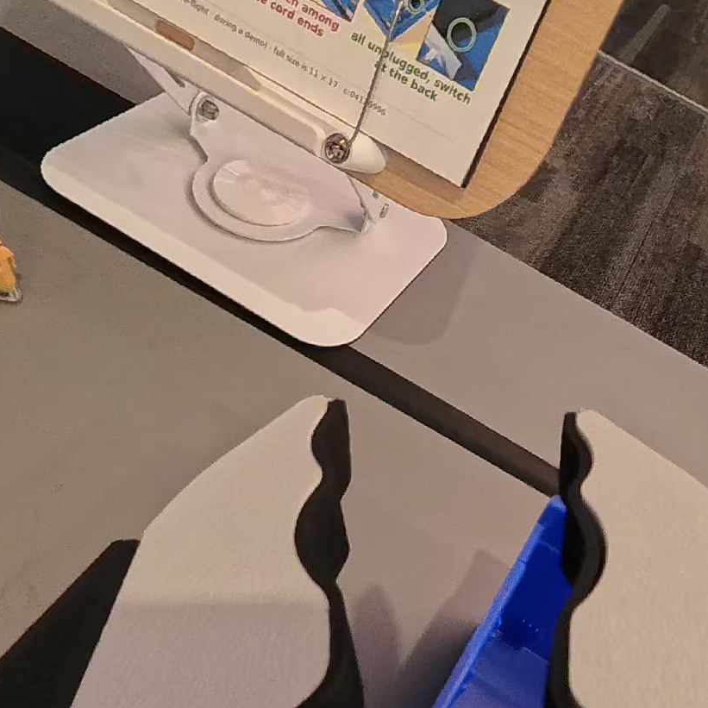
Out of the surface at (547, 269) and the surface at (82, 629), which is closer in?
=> That's the surface at (82, 629).
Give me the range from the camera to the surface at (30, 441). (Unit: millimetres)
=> It's about 358 mm away.
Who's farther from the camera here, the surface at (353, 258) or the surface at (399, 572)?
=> The more distant is the surface at (353, 258).
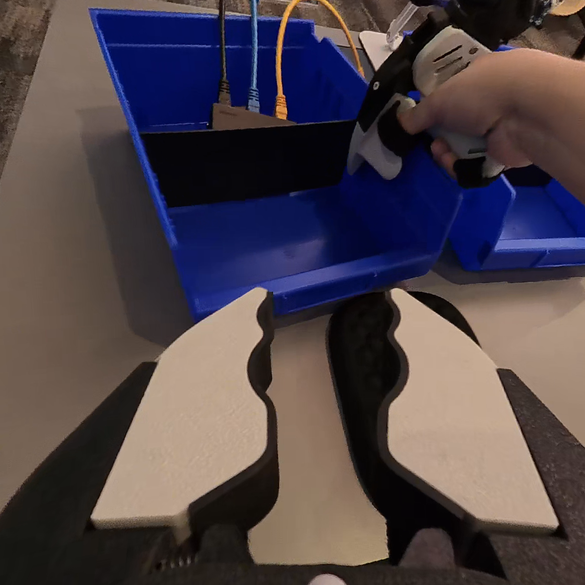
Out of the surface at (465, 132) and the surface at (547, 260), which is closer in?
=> That's the surface at (465, 132).
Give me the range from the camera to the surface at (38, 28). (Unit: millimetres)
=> It's about 2035 mm away.
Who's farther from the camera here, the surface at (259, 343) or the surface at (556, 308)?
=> The more distant is the surface at (556, 308).
